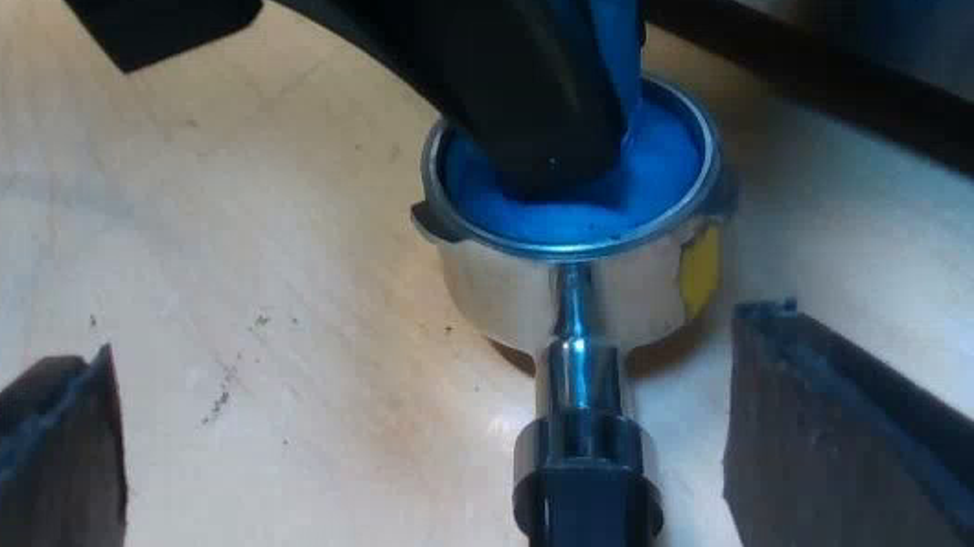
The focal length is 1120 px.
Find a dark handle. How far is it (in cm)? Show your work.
Location: (591, 520)
Endpoints: (521, 524), (660, 524)
Size in the image = 660 - 521 = 139 px
Physical size ~ 2.4 cm
Distance from the camera = focal length * physical size / size in the image = 1120 * 2.4 / 139 = 19.3 cm
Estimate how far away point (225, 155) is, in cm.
29.5
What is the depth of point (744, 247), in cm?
25.2
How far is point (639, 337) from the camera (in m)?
0.221
